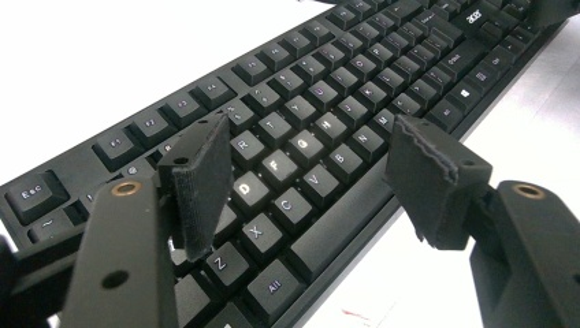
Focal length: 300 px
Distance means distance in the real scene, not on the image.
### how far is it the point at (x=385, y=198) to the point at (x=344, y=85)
about 2.8 in

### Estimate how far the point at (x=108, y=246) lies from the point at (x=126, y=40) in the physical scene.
about 7.7 in

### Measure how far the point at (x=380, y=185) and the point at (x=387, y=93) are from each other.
about 2.6 in

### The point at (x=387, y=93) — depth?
about 7.1 in

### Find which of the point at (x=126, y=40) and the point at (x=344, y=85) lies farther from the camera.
the point at (x=126, y=40)

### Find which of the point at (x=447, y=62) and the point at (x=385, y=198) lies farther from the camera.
the point at (x=447, y=62)

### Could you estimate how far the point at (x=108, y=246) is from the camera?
about 2.3 in

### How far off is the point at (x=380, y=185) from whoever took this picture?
about 5.8 in

